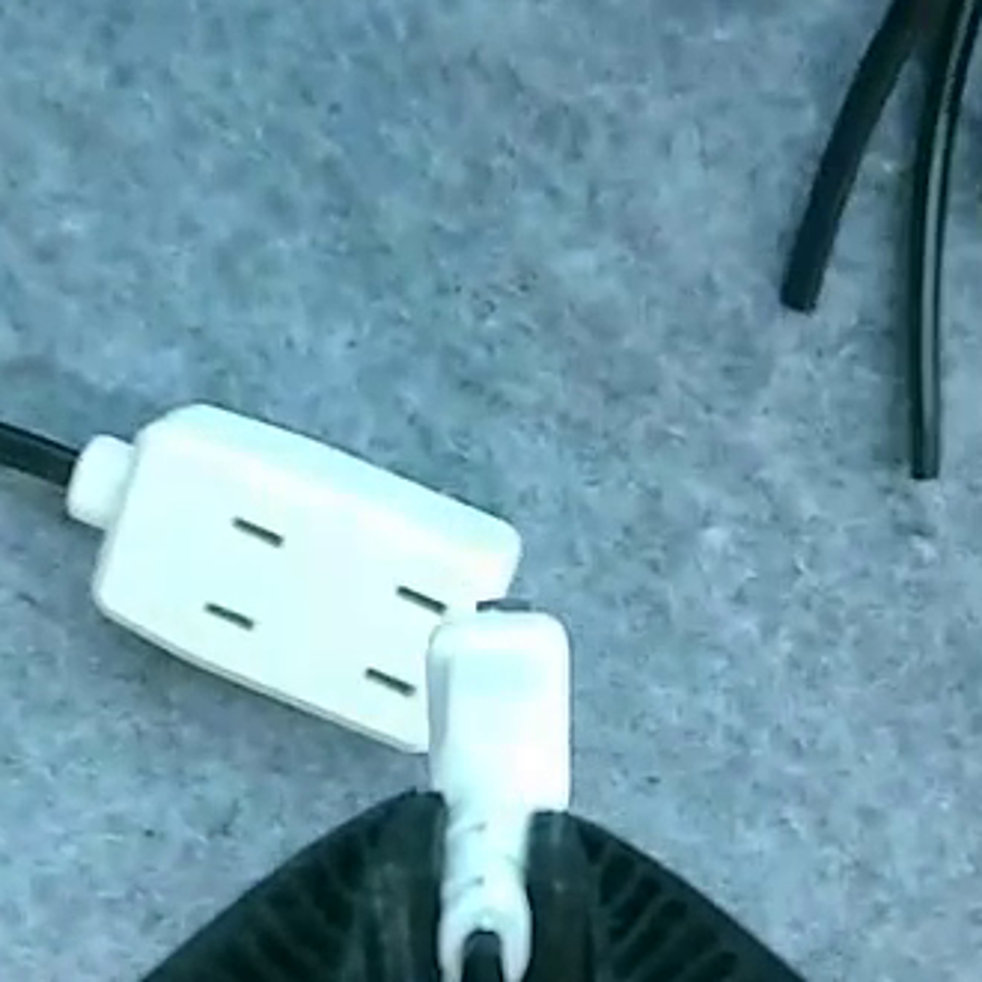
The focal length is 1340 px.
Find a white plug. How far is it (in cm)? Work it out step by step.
Pixel: (272, 557)
Endpoints: (231, 677), (324, 448)
Apparent size = √((324 - 231)² + (677 - 448)²) = 247 px
Physical size ≈ 3.2 cm
Depth = focal length × physical size / apparent size = 1340 × 3.2 / 247 = 17.4 cm
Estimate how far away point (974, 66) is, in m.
0.164
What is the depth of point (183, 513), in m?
0.165
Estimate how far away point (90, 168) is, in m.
0.170
